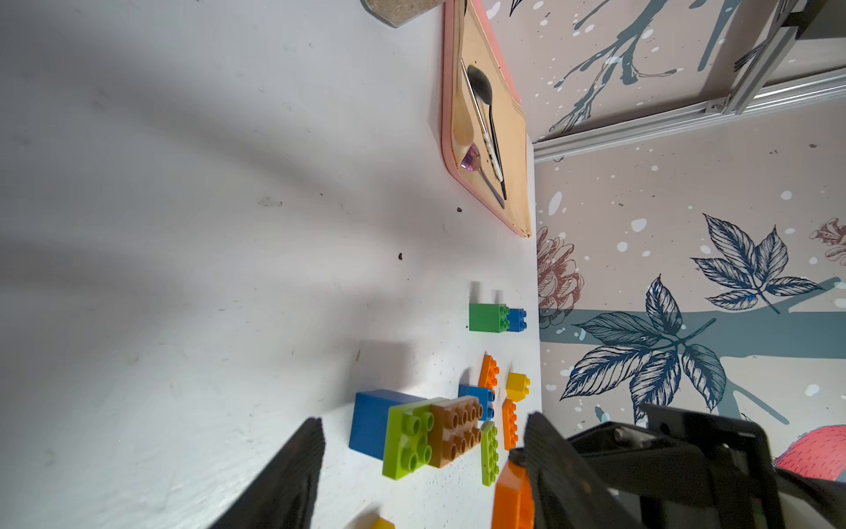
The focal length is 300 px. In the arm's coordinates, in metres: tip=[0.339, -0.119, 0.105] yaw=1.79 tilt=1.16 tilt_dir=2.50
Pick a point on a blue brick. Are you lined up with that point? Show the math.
Blue brick: pixel (374, 403)
Spot straight below the gripper: (252, 390)
Error right in the picture ≈ 0.074 m
Error up in the picture ≈ -0.019 m
Picture right, in the arm's axes = (cos(yaw), sin(yaw)) = (cos(1.79), sin(1.79)) = (-0.217, 0.976)
Picture up, in the arm's axes = (-sin(yaw), cos(yaw)) = (-0.976, -0.217)
Move = error right × picture right + error up × picture up = 0.074 × (-0.217, 0.976) + (-0.019) × (-0.976, -0.217) = (0.002, 0.076) m
Target = tip + move = (0.339, -0.119) + (0.002, 0.076) = (0.341, -0.043) m
Length of the move = √(0.002² + 0.076²) = 0.076 m
Lined up (within 0.02 m)? 0.076 ≥ 0.02, so no
